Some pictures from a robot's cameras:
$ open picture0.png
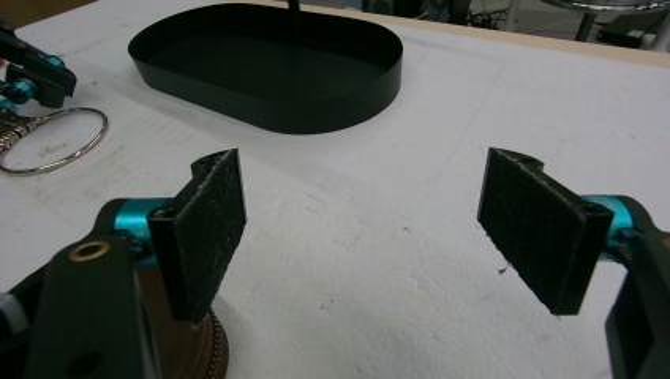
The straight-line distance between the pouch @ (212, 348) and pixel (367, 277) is 0.078 m.
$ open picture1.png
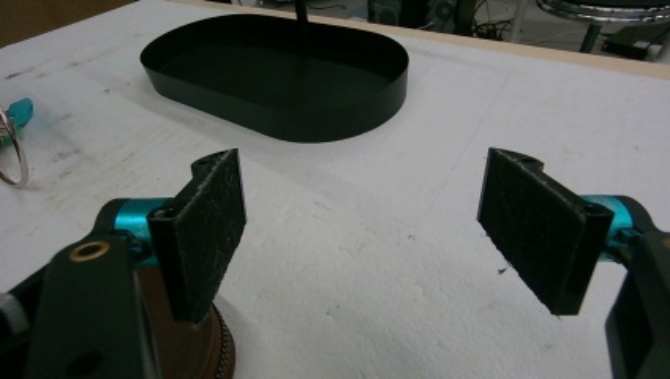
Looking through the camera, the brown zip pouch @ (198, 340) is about 0.135 m away.
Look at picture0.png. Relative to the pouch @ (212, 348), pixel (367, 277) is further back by 0.036 m.
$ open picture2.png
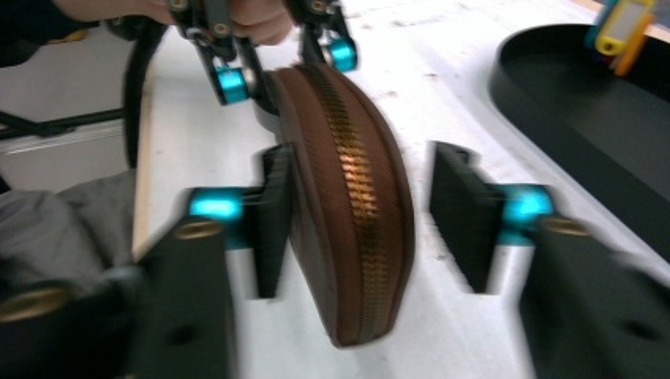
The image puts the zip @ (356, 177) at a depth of 0.090 m.
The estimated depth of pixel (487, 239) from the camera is 0.083 m.
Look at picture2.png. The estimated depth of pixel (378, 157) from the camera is 0.094 m.
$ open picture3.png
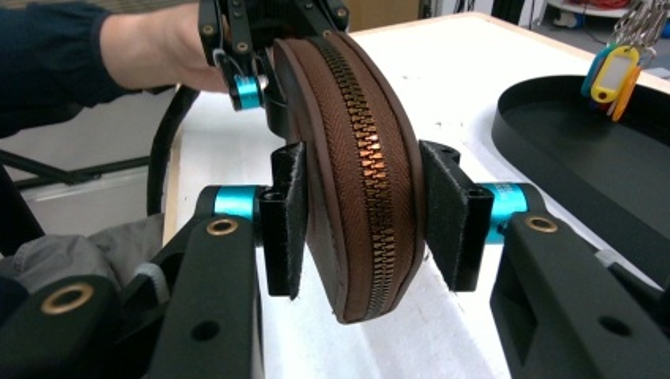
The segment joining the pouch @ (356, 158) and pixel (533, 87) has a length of 0.333 m.
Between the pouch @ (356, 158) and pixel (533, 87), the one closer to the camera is the pouch @ (356, 158).
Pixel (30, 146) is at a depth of 1.666 m.
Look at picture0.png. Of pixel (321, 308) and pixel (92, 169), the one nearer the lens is pixel (321, 308).
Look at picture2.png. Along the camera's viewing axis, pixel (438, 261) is 0.195 m out.
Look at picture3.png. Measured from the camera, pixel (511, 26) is 0.560 m away.
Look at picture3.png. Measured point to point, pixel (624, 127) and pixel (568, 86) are 0.064 m apart.
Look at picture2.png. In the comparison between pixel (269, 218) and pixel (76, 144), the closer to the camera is pixel (269, 218).
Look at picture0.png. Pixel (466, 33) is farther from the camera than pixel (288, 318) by 0.199 m.
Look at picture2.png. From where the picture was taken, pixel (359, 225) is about 0.089 m away.
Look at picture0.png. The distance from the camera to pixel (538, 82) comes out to 0.284 m.
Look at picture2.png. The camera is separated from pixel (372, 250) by 0.090 m.
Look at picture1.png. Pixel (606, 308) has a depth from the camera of 0.157 m.
